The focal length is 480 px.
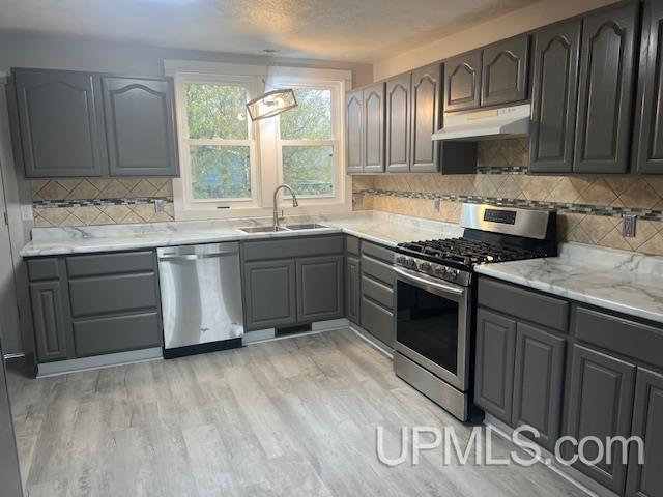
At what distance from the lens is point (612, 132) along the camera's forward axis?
2.18 m

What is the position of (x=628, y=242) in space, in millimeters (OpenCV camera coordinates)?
(1538, -30, 2494)

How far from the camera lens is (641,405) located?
1.84 meters

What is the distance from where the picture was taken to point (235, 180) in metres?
4.41

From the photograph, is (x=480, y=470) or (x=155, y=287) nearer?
(x=480, y=470)

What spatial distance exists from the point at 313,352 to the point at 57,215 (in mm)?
2293

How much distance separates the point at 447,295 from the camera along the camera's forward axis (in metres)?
2.75

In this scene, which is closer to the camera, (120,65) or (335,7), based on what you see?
(335,7)

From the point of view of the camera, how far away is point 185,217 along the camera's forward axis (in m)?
4.18

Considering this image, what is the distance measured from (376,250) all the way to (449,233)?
1.95 feet

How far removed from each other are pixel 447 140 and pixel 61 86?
108 inches

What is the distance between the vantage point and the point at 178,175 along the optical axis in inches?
150

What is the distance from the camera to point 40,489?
2213mm

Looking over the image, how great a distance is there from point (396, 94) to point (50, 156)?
2.60 metres

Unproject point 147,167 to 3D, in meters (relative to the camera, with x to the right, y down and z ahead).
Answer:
(-1.42, -0.63, 3.72)

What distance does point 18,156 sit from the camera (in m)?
3.60

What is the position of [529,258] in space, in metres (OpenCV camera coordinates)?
(1.13, 0.06, 2.73)

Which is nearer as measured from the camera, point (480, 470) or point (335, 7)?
point (480, 470)

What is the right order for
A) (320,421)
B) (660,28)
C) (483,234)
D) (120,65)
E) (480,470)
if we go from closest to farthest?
(660,28), (480,470), (320,421), (483,234), (120,65)

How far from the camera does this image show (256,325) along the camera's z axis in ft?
13.0

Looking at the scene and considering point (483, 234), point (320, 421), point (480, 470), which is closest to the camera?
point (480, 470)

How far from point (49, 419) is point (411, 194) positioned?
3.17 meters

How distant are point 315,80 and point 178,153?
1.52 metres
